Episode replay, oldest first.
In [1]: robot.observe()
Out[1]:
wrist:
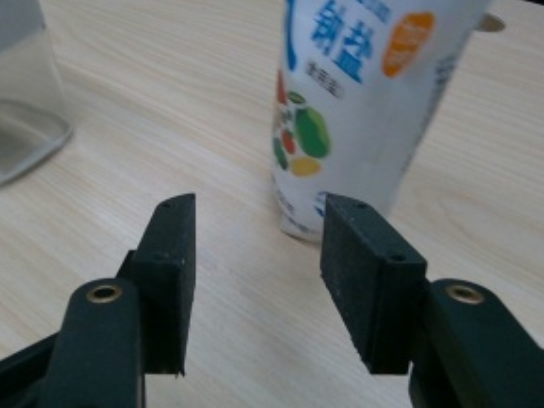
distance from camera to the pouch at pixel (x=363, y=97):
12.4 centimetres
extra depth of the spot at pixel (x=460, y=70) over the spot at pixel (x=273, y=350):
17.0 centimetres
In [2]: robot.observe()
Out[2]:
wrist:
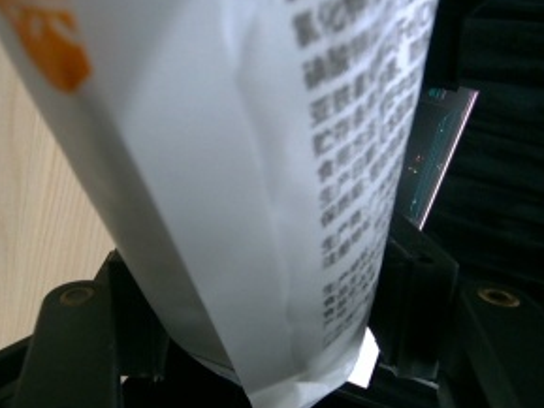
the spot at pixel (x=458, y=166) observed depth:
146.9 centimetres
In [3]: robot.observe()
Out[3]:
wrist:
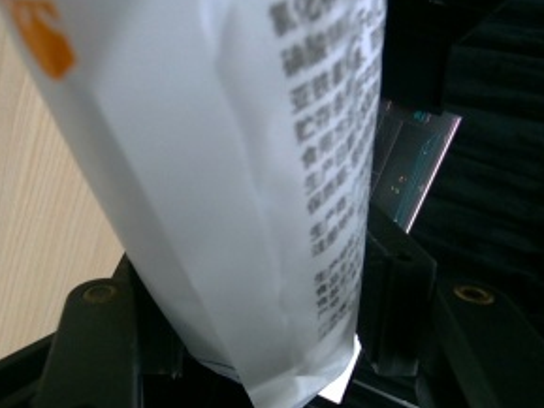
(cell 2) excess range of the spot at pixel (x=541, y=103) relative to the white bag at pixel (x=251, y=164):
135.7 centimetres
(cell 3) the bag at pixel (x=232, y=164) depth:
5.1 centimetres
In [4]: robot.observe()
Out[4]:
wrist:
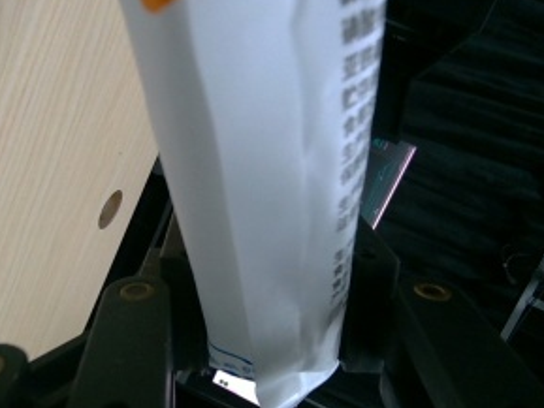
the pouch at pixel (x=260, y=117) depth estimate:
5.2 centimetres
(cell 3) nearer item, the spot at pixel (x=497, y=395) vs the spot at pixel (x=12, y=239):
the spot at pixel (x=497, y=395)
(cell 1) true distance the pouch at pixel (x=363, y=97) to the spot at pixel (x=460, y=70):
25.3 centimetres
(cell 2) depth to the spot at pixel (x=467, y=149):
145.6 centimetres
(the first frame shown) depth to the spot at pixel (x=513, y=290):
20.3 centimetres
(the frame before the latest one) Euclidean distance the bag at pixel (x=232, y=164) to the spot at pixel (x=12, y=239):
24.9 centimetres
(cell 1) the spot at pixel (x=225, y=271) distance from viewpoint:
18.6 centimetres
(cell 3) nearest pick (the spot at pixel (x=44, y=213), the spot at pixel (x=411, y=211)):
the spot at pixel (x=44, y=213)
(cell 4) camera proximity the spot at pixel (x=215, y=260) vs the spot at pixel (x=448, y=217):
the spot at pixel (x=215, y=260)
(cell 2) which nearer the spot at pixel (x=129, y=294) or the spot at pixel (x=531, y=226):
the spot at pixel (x=129, y=294)
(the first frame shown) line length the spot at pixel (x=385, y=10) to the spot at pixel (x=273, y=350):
12.6 centimetres
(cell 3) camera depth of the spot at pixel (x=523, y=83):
142.5 centimetres
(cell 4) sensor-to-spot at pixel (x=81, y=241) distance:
41.1 centimetres
